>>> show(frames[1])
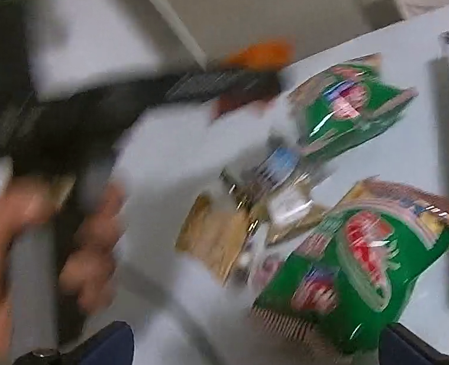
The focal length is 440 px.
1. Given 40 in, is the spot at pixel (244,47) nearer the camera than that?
yes
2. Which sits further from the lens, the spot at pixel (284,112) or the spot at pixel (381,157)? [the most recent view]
the spot at pixel (284,112)
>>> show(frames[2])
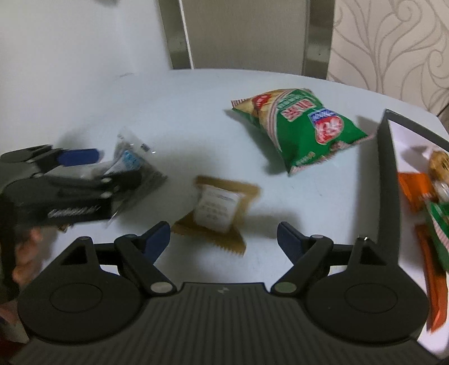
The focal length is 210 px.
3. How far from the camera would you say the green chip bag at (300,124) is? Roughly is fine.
8 in
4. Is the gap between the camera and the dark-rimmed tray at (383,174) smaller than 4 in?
no
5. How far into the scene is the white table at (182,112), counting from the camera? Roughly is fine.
12 in
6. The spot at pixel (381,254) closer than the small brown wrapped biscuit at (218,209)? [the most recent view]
yes
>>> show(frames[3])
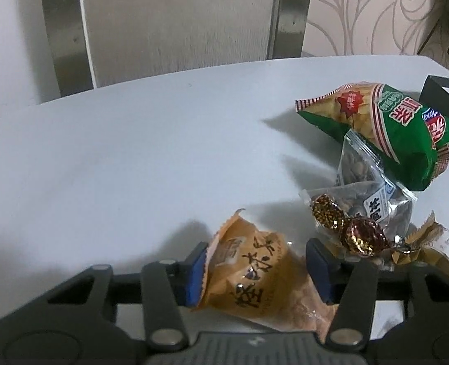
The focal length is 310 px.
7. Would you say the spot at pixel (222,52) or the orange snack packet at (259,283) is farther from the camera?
the spot at pixel (222,52)
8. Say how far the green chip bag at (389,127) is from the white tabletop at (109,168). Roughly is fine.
8 in
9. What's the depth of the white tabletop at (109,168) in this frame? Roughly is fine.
9 in
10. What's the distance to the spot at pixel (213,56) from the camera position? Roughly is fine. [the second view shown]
19 in
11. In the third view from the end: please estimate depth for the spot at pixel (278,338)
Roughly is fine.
12 in
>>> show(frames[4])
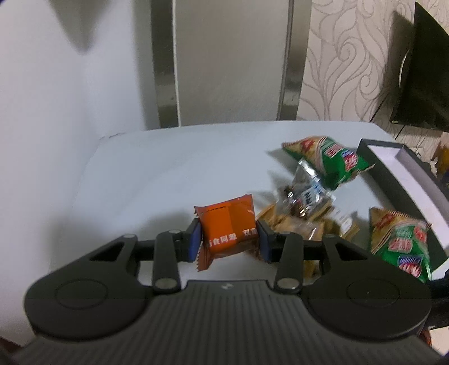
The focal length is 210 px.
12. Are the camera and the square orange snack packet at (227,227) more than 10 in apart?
no
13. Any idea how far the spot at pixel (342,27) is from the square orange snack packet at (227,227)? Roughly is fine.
26 in
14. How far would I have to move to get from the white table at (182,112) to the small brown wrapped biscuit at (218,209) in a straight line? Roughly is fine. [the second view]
7 in
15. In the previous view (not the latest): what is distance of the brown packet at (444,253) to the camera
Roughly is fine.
6 in
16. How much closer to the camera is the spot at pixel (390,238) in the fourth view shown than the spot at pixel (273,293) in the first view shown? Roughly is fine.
4 in
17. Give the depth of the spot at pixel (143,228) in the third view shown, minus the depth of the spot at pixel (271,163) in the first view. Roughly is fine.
-9 in
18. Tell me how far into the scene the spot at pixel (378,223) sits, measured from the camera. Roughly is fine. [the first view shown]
10 in
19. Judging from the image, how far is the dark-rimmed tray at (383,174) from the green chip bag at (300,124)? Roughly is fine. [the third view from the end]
5 in
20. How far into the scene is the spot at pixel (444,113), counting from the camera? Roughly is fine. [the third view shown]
11 in
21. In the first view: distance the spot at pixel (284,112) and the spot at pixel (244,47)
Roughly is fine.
10 in
